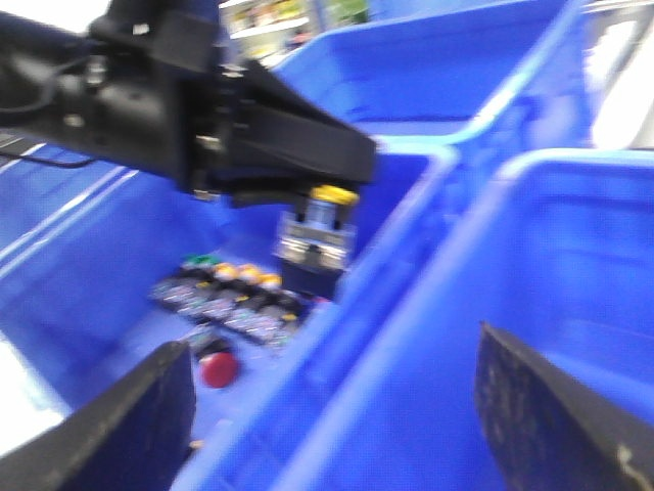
400 mm forward along the gripper axis — would that still leave it short of the red button? Reply YES or NO.
Answer: NO
What advance is still needed to bring the fingertips level with the blue bin near (548, 261)? I need it in millimetres. Answer in a sentence.
Answer: I'd say 227 mm.
Which direction and how far sideways to align the fingertips with the red button? I need it in millimetres. Tell me briefly.
Answer: Should be 106 mm to the left.
What's the sideways correction so the jaws line up with the blue bin near (548, 261)? I need it in millimetres. Tell me briefly.
Answer: Estimate: 157 mm to the right.
